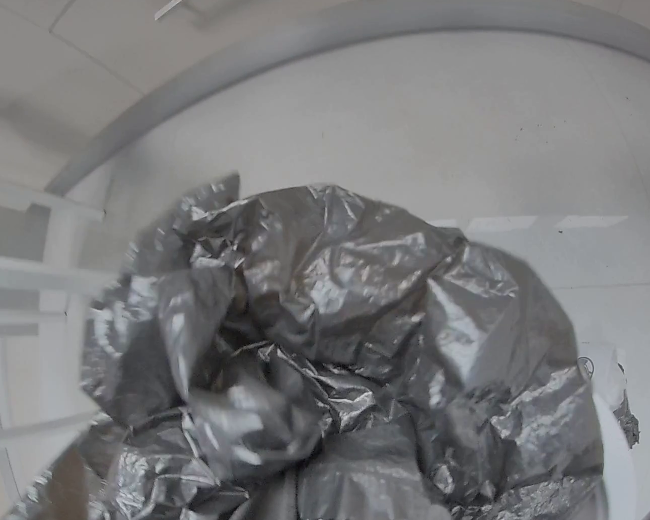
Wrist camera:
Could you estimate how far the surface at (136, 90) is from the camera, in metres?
0.379 m, roughly.
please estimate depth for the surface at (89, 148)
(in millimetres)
Somewhere near 496 mm.
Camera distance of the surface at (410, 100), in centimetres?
Depth: 35.2 cm.
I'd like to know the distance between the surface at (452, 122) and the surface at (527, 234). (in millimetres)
My estimate is 175 mm.
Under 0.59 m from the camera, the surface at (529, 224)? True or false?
True.
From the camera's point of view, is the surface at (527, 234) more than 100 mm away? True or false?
True.
